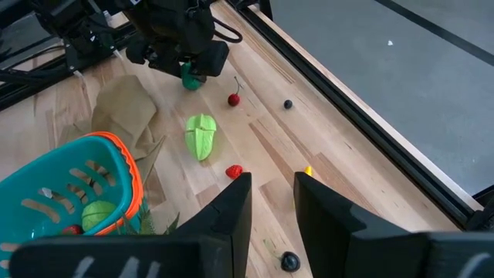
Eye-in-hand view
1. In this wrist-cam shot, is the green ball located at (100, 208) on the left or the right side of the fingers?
left
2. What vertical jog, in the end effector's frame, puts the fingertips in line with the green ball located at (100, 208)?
down by 16.9 cm
